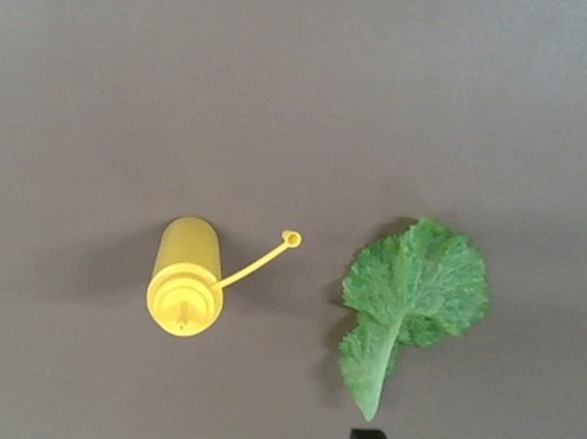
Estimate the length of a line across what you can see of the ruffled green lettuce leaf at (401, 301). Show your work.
Actual span ~ 14.4 cm
Edge pixels: (339, 359), (468, 240)
Apparent span = sqrt((468 - 339)**2 + (359 - 240)**2) = 176 px
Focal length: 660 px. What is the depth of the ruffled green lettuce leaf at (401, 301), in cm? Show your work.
Depth = focal length * actual span / apparent span = 660 * 14.4 / 176 = 54.0 cm
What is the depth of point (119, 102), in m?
0.519
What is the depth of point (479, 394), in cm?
57.9
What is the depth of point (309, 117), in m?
0.524
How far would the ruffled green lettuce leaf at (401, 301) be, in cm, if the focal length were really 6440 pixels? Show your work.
Depth = focal length * actual span / apparent span = 6440 * 14.4 / 176 = 526.9 cm
